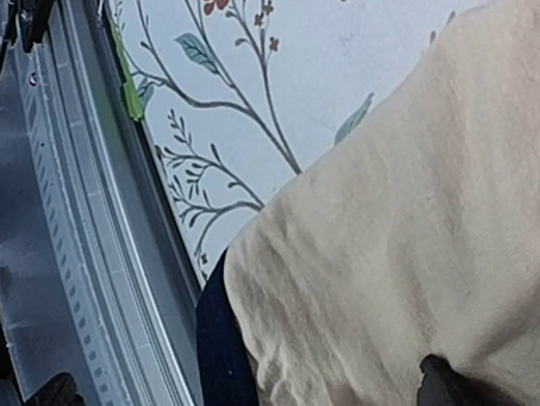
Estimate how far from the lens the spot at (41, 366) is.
The depth is 42.4 cm.
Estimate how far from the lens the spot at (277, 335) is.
The depth is 12.8 cm.
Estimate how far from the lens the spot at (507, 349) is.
The depth is 8.2 cm.
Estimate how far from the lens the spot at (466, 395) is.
The depth is 8.2 cm.
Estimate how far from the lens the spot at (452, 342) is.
The depth is 9.3 cm.
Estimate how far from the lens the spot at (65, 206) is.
The depth is 27.9 cm.
